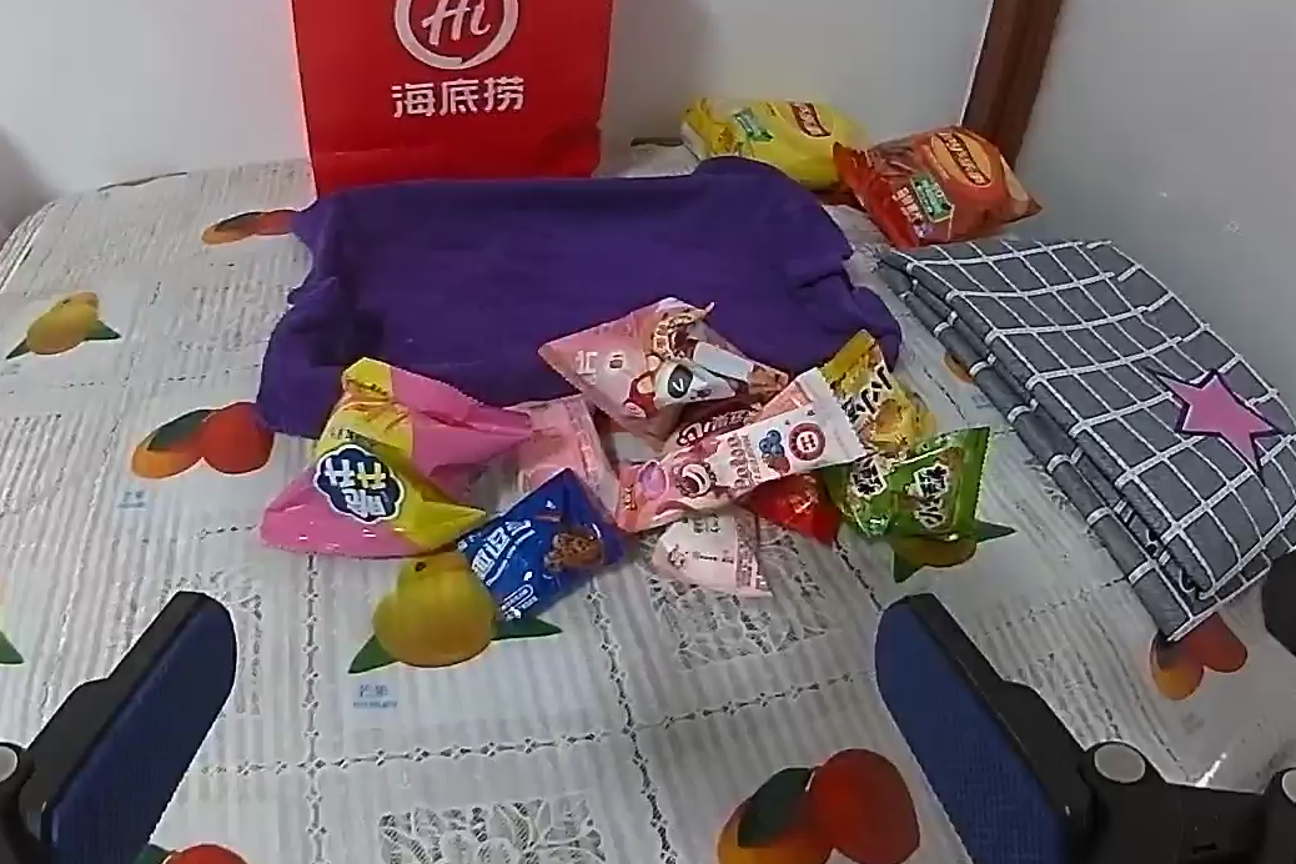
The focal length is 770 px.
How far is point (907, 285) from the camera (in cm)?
49.9
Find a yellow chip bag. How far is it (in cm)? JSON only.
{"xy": [795, 135], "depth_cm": 61.9}
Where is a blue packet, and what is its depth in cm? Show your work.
Position in the image: (546, 547)
Edge pixels: (485, 585), (598, 509)
Size in the image = sqrt((598 - 485)**2 + (585 - 509)**2) = 136 px
Actual size ~ 5.9 cm
Depth = focal length * actual size / size in the image = 770 * 5.9 / 136 = 33.4 cm
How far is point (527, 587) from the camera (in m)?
0.307
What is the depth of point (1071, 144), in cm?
64.0
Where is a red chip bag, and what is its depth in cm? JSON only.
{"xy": [934, 186], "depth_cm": 55.6}
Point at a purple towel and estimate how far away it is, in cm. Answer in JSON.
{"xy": [448, 282], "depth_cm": 48.7}
